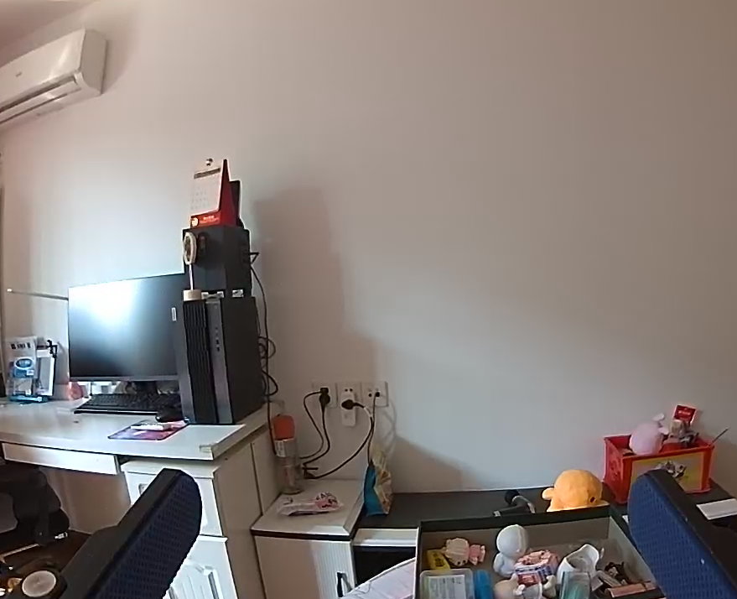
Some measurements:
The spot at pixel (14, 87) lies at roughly 180.7 cm from the camera.
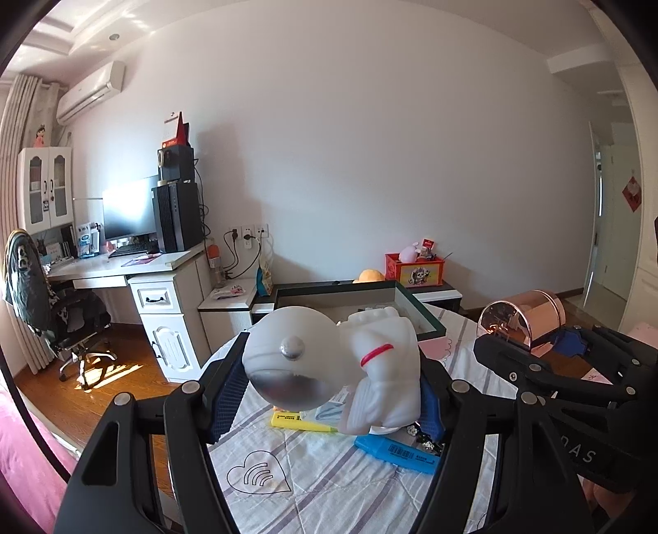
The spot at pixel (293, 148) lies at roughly 137.8 cm from the camera.
